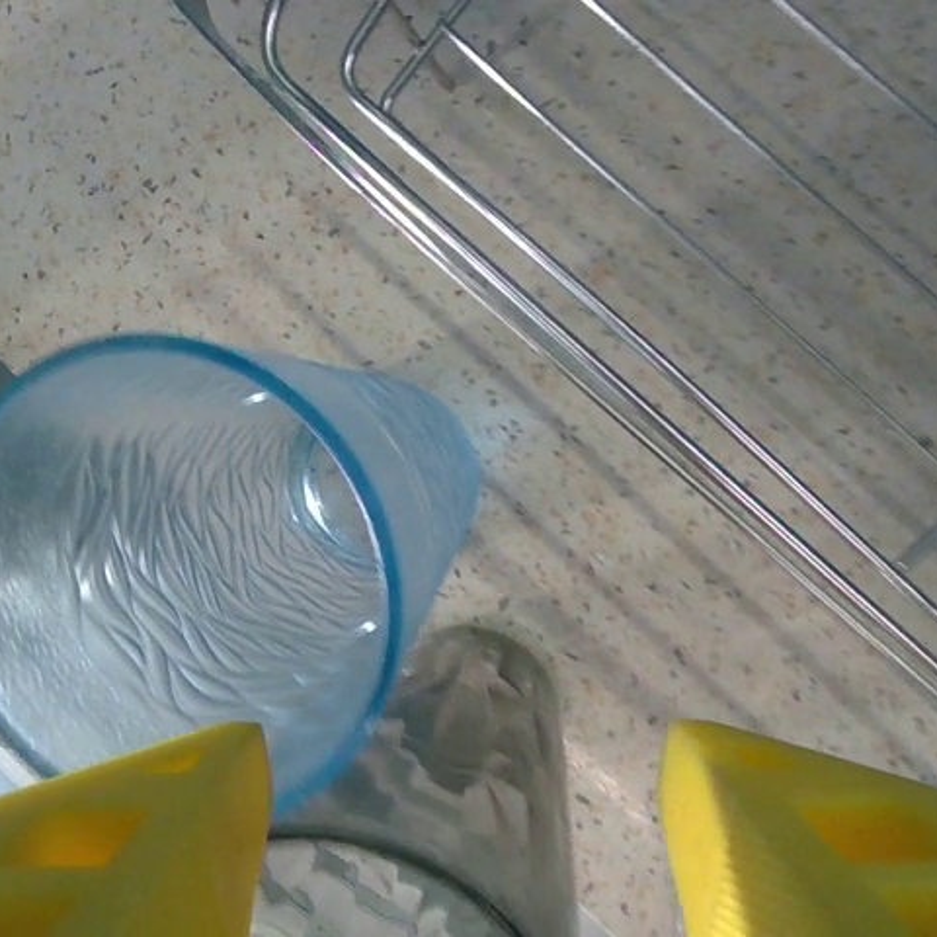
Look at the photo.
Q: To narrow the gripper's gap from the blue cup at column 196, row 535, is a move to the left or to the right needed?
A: left
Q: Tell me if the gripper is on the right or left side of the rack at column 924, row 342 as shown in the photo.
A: left
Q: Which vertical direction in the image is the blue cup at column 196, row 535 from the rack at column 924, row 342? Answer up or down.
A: down
